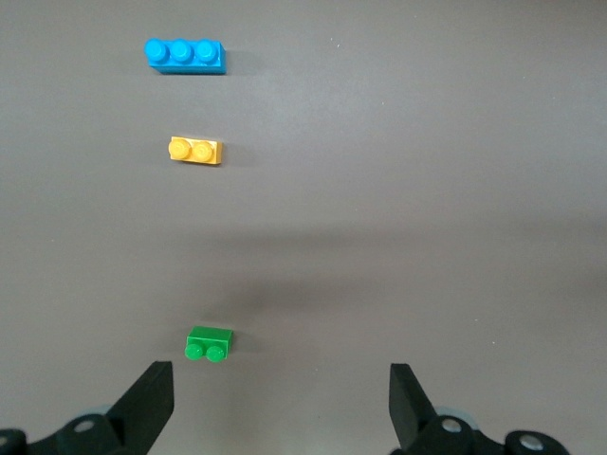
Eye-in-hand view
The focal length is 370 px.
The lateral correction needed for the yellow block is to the left.
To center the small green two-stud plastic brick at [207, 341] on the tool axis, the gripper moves 14.1 centimeters to the left and 13.9 centimeters down.
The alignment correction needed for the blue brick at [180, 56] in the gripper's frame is 14.9 centimeters to the left and 25.7 centimeters up.
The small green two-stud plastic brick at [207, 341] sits 55.6 centimeters from the camera.
